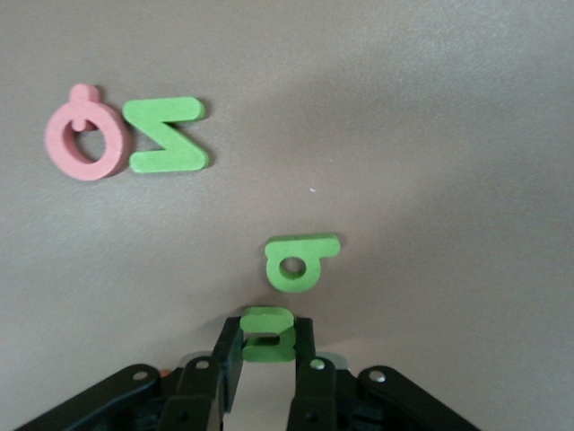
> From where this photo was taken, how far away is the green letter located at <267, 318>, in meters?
0.157m.
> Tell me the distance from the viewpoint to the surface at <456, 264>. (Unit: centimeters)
15.9cm.
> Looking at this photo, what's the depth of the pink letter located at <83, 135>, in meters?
0.151m.
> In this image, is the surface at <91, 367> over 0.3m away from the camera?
No.
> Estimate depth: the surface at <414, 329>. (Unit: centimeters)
16.6cm.
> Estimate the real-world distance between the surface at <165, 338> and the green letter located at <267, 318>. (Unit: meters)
0.054m.
